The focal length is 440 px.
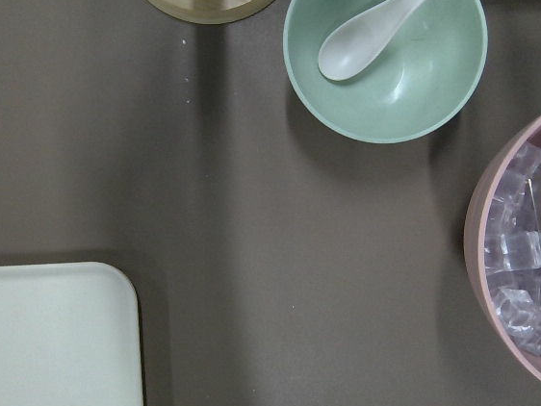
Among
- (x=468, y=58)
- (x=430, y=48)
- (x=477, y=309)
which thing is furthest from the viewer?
(x=477, y=309)

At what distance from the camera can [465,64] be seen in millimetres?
306

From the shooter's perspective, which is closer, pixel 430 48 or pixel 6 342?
pixel 430 48

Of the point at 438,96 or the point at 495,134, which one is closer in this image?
the point at 438,96

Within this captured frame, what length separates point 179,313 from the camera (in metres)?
0.357

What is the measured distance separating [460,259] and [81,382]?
0.321m

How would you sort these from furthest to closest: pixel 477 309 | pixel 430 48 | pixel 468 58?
pixel 477 309, pixel 430 48, pixel 468 58

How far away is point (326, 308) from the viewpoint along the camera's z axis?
0.354 m

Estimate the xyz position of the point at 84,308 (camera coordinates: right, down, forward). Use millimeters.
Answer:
(-150, 85, 359)

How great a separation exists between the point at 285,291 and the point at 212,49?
0.201 metres

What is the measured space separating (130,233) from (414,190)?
0.229m

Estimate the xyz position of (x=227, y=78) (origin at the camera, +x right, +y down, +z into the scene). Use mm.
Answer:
(-34, -98, 354)

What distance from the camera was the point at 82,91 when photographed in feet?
1.171

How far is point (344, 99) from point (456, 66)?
82 mm

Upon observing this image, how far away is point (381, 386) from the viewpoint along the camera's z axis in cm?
35.4

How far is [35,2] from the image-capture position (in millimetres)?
357

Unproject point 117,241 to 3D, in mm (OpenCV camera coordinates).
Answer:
(-122, 31, 358)

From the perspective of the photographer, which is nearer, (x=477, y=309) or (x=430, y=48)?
(x=430, y=48)

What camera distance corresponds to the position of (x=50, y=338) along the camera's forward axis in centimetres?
36.0

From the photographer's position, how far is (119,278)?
356 millimetres

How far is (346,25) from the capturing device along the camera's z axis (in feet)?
1.081

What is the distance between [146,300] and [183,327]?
3.7 cm

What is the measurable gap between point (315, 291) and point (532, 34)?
10.40 inches
